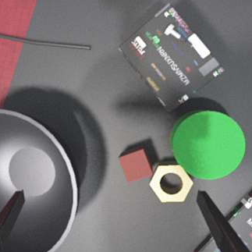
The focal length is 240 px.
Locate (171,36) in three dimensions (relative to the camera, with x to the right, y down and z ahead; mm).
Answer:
(31, -62, 170)

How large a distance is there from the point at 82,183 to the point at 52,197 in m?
0.03

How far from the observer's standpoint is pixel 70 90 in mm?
237

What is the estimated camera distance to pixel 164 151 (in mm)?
233

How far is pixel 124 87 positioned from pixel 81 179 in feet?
0.34

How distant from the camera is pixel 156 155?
23.5 cm

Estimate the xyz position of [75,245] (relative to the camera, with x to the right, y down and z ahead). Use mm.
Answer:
(-53, 125, 253)

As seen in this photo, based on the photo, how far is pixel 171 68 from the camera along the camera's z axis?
17.2 cm

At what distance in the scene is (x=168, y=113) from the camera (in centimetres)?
22.9

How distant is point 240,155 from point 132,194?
0.10 metres

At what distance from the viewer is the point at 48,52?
236 millimetres

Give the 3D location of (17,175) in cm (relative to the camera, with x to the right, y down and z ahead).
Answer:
(-11.4, 5.2, 24.8)

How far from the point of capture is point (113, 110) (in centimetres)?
23.5

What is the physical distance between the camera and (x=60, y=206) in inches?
9.23

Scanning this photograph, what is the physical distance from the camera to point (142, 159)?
21.2cm
